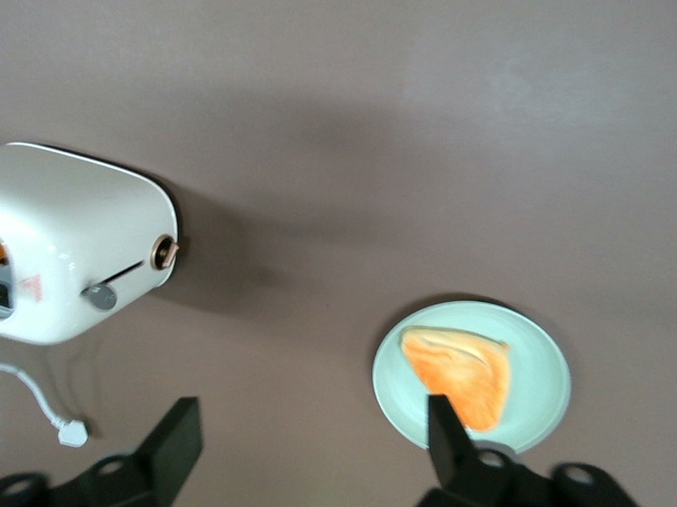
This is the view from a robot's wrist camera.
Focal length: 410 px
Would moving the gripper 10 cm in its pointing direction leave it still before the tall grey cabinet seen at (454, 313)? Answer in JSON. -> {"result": null}
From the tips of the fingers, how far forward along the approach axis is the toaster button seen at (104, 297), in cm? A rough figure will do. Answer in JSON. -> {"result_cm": 18}
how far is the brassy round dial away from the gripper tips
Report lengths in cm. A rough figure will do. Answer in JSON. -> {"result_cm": 33}
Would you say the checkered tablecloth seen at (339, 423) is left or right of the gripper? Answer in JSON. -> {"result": null}
